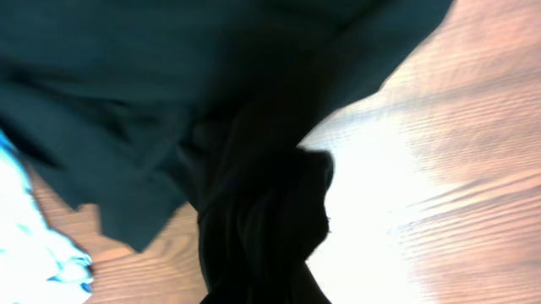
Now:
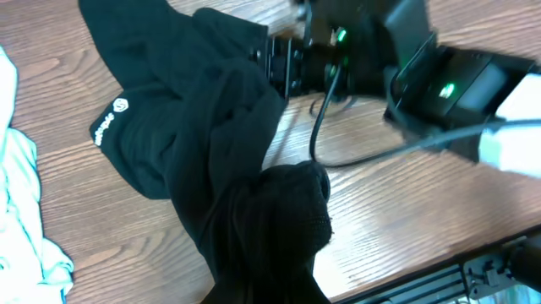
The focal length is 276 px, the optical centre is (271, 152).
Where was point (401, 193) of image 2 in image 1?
out of view
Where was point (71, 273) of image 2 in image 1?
[88, 266]
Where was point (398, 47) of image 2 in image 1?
out of view
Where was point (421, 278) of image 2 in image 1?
out of view
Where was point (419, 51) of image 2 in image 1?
out of view
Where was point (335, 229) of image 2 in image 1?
[435, 257]
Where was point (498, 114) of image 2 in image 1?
out of view
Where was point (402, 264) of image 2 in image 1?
out of view
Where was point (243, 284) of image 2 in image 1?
on the gripper
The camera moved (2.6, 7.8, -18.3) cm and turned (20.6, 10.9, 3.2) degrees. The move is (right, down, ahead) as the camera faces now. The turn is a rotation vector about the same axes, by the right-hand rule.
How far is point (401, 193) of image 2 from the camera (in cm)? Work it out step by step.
Same point in image 1: out of view, so can't triangulate
Estimated depth ≈ 45.0 cm
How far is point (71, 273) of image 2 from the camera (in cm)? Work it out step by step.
Same point in image 1: (88, 266)
Lens distortion: small
Without the rotation = (88, 266) rotated by (-20.6, -10.9, -3.2) degrees = (-66, 474)
Shift in y = 474 − 273 = 201 px
Pixels from centre = 474 − 152 = 322 px
Depth = (focal length × move down − pixels from centre × move ahead) ÷ shift = (276 × 7.8 − 322 × (-18.3)) ÷ 201 = (2152.8 − (-5892.6)) ÷ 201 = 8045.4 ÷ 201 = 40.0 cm
